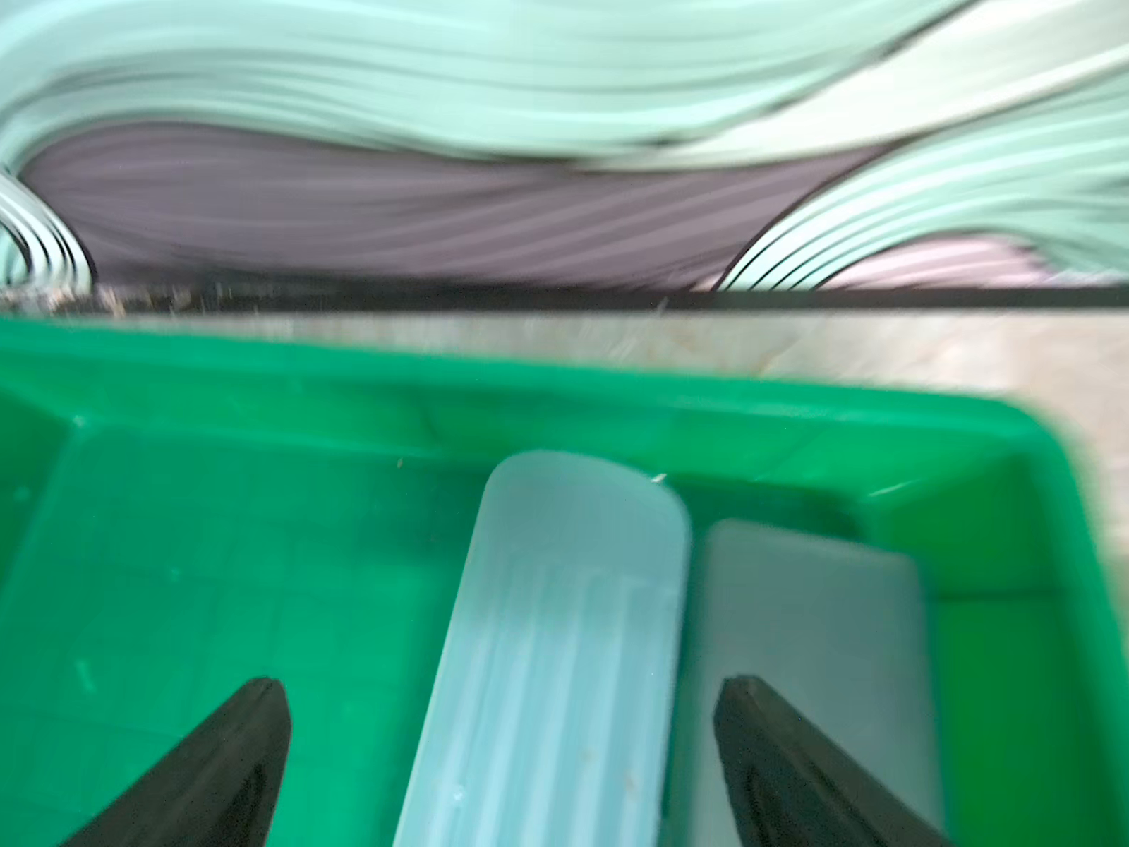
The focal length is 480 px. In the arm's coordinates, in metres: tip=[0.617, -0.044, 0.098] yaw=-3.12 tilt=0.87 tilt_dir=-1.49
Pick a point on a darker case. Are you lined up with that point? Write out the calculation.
Darker case: at (816, 625)
Going straight down, the gripper lands at: (521, 671)
Offset right in the image ≈ 0.098 m
Offset up in the image ≈ 0.013 m
Image right, in the arm's axes = (cos(yaw), sin(yaw)) = (cos(-3.12), sin(-3.12)) = (-1.000, -0.022)
Image up, in the arm's axes = (-sin(yaw), cos(yaw)) = (0.022, -1.000)
Move = offset right · image right + offset up · image up = 0.098 · (-1.000, -0.022) + 0.013 · (0.022, -1.000) = (-0.098, -0.015) m
Target = tip + move = (0.617, -0.044) + (-0.098, -0.015) = (0.519, -0.059) m
Length of the move = √((-0.098)² + (-0.015)²) = 0.099 m
Lined up (within 0.02 m)? 0.099 ≥ 0.02, so no
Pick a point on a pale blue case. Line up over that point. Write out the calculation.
Pale blue case: at (552, 645)
Going straight down, the gripper lands at: (521, 671)
Offset right in the image ≈ 0.010 m
Offset up in the image ≈ 0.008 m
Image right, in the arm's axes = (cos(yaw), sin(yaw)) = (cos(-3.12), sin(-3.12)) = (-1.000, -0.022)
Image up, in the arm's axes = (-sin(yaw), cos(yaw)) = (0.022, -1.000)
Move = offset right · image right + offset up · image up = 0.010 · (-1.000, -0.022) + 0.008 · (0.022, -1.000) = (-0.010, -0.008) m
Target = tip + move = (0.617, -0.044) + (-0.010, -0.008) = (0.607, -0.052) m
Length of the move = √((-0.010)² + (-0.008)²) = 0.013 m
Already lined up (within 0.02 m)? 0.013 < 0.02, so yes
